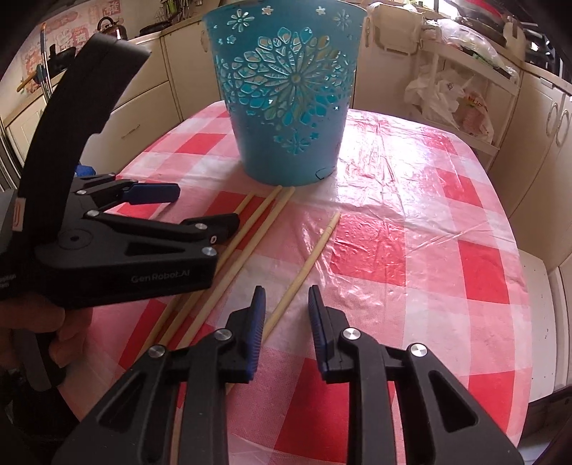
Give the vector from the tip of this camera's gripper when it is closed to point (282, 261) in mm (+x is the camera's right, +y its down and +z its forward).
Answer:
(-5, -22, 19)

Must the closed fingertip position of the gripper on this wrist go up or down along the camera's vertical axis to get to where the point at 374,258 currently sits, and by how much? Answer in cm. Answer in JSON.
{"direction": "up", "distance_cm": 2.3}

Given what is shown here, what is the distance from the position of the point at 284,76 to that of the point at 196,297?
15.4 cm

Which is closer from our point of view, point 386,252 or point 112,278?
point 112,278

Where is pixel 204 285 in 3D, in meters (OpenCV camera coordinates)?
(-0.039, 0.021, 0.097)

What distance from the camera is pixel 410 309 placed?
12.0cm

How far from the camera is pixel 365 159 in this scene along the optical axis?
221 millimetres

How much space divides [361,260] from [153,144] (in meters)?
0.34

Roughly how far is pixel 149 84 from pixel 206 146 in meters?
1.24

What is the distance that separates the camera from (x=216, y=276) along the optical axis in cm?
14.2

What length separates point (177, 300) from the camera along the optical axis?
130mm

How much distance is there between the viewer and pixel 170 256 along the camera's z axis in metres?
0.08

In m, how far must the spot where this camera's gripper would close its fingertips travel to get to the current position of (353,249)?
0.06

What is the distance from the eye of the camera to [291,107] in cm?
13.3

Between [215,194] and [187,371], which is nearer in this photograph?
[187,371]

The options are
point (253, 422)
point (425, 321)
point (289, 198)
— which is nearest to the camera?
point (253, 422)

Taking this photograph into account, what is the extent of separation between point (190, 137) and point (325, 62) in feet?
0.79

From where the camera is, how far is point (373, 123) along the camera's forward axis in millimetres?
284

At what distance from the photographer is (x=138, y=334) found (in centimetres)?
11.3

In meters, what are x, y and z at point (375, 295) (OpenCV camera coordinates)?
(0.055, 0.035, 0.129)

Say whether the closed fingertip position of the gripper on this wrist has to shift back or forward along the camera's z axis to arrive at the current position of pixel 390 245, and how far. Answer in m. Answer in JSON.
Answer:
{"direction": "forward", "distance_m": 0.023}

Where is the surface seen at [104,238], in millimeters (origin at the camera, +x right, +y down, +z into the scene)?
(-70, -1, 63)

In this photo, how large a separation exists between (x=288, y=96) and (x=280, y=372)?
168 mm

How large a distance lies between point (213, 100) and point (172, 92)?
340 mm

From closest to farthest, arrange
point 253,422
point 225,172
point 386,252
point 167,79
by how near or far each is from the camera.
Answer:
point 253,422 → point 386,252 → point 225,172 → point 167,79

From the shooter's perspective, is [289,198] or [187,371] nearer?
[187,371]

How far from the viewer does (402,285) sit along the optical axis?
131mm
